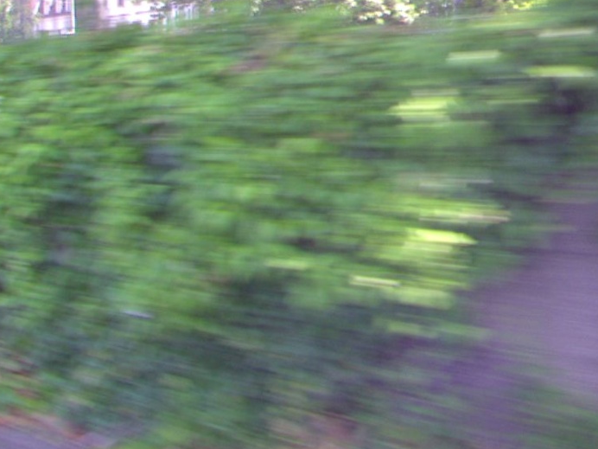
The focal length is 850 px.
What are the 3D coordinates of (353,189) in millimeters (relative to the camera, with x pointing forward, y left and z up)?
(3034, -197, 115)

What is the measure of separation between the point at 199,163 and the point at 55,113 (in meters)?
1.17

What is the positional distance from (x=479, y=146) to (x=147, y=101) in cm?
178

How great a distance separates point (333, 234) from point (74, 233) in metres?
1.84

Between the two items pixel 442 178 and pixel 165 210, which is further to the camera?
pixel 165 210

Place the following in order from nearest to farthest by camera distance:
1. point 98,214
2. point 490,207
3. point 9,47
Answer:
point 490,207 < point 98,214 < point 9,47

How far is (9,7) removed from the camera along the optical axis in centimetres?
576

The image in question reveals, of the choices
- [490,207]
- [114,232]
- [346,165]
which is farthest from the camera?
[114,232]

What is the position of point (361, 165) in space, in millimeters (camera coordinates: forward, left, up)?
(3176, -235, 207)

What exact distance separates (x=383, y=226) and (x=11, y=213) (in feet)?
7.21

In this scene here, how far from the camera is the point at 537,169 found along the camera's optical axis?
290cm

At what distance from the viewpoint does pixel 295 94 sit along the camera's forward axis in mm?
3344

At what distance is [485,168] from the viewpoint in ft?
9.62

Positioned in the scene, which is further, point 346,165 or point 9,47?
point 9,47

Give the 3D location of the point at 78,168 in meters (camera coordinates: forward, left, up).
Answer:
(4.28, 1.00, 0.26)

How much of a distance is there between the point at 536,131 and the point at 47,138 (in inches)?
95.7

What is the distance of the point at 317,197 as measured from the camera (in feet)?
10.3

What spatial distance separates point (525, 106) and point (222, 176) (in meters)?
1.18

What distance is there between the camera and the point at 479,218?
106 inches

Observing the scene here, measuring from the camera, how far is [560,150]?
289 cm

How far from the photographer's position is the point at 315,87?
128 inches

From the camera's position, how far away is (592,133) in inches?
113

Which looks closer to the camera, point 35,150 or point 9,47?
point 35,150
